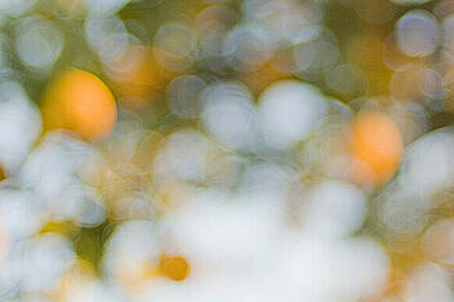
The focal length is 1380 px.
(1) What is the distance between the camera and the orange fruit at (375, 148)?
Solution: Estimated at 1.33 meters.
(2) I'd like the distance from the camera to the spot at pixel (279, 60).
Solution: About 1.36 meters from the camera.
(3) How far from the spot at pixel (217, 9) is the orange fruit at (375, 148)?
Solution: approx 0.21 meters
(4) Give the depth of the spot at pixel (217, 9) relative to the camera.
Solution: It's 1.36 meters away.
